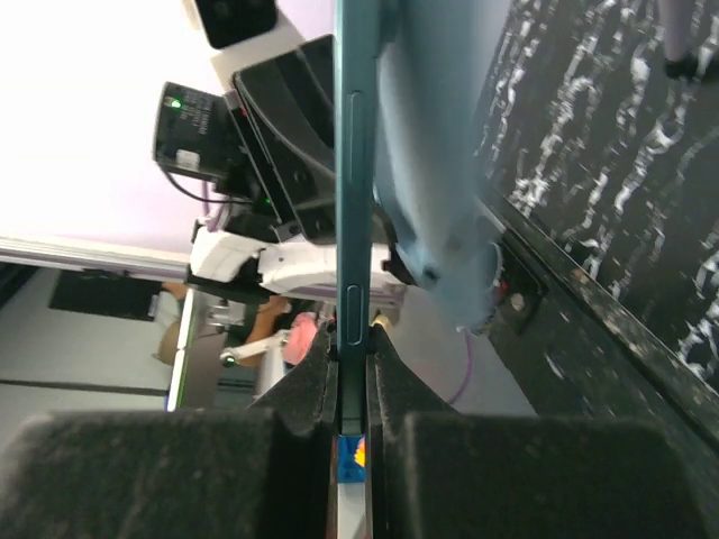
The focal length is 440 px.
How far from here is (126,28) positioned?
60.1cm

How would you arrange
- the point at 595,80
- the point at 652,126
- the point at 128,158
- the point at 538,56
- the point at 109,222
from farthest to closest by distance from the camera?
the point at 109,222 → the point at 128,158 → the point at 538,56 → the point at 595,80 → the point at 652,126

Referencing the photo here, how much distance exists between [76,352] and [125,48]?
295.1 centimetres

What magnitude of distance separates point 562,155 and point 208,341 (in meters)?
0.836

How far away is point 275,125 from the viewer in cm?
22.1

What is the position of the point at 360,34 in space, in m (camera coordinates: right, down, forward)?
(0.000, -0.044, 0.080)

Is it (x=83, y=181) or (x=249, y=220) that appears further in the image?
(x=83, y=181)

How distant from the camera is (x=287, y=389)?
89 mm

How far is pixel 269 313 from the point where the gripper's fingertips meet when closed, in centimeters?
155.3

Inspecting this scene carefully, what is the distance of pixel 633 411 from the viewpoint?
0.350 metres

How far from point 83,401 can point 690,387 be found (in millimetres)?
3285

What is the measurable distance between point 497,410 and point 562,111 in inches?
13.84

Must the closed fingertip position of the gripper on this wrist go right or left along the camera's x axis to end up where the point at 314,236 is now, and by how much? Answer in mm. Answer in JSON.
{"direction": "left", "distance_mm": 25}

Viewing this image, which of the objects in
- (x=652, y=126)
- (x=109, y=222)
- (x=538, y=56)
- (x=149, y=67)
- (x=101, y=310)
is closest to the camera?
(x=652, y=126)

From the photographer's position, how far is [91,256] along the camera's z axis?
77.0 centimetres

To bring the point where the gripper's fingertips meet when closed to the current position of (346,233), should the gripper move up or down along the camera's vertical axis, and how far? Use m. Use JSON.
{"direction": "up", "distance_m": 0.029}

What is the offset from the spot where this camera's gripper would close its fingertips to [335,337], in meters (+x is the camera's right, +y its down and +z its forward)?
(-0.006, -0.001, -0.022)

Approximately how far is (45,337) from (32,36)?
299.9 cm

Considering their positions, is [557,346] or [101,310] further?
[101,310]

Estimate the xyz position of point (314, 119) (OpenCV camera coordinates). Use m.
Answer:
(-0.024, -0.081, 0.230)

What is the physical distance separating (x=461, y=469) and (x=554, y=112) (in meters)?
0.551

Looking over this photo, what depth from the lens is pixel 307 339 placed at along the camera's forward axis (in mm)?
1489

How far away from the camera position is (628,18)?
1.342 ft

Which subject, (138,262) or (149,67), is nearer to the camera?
(149,67)

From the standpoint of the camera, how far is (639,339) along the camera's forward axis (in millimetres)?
354

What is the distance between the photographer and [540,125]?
20.55 inches

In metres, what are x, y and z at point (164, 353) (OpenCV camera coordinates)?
(-1.329, 0.538, 2.978)
